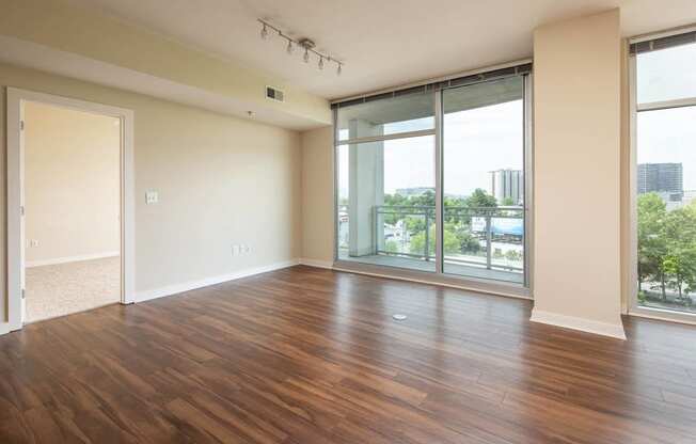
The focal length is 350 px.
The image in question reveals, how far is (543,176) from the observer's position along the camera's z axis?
333 centimetres

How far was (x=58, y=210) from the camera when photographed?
21.1ft

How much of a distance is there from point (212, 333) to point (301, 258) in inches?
134

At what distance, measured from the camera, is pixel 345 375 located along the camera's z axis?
7.66 ft

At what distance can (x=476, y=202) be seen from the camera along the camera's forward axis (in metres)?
4.66

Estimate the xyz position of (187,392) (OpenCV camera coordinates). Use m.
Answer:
(-0.99, 1.05, 2.13)

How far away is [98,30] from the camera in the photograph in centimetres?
300

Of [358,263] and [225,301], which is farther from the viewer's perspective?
[358,263]

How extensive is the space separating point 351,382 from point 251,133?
4308mm

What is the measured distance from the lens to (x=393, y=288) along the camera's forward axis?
4680 mm

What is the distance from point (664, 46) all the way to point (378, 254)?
421 centimetres

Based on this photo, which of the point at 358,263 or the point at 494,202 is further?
the point at 358,263

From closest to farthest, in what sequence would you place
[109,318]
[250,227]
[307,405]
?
[307,405] < [109,318] < [250,227]

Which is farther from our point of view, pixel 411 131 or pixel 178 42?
pixel 411 131

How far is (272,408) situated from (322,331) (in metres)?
1.19

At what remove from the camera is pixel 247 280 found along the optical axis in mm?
5141

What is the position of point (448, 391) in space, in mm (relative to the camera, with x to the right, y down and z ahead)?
(621, 1042, 2131)

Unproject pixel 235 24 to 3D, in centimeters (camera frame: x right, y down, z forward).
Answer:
(-105, -185, 323)

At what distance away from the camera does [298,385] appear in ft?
7.22

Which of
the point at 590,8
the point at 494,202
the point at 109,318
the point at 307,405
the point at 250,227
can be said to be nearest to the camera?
the point at 307,405

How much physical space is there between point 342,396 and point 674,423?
1.77 m

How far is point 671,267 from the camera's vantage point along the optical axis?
3.40 meters

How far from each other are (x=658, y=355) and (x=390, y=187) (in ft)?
12.2
